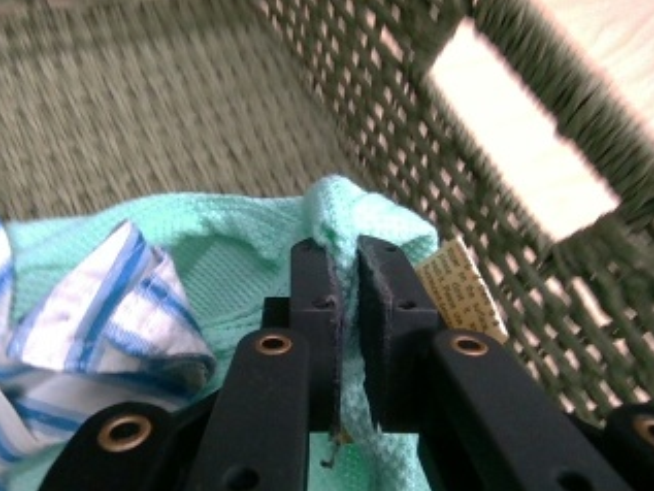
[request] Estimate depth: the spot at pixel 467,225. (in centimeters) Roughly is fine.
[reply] Roughly 19 cm.
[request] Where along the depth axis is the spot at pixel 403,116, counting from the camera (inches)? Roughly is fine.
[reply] Roughly 8 in.
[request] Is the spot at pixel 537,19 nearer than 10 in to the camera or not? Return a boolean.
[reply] True
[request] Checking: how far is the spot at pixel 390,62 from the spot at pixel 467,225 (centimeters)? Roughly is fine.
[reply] Roughly 8 cm.
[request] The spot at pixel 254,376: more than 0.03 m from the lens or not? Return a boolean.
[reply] True
